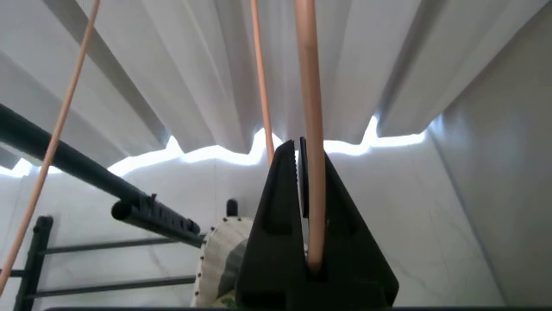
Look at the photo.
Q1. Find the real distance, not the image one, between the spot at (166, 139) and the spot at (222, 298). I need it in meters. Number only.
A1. 0.606

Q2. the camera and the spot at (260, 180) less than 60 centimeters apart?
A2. nope

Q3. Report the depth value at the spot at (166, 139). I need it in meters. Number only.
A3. 1.026

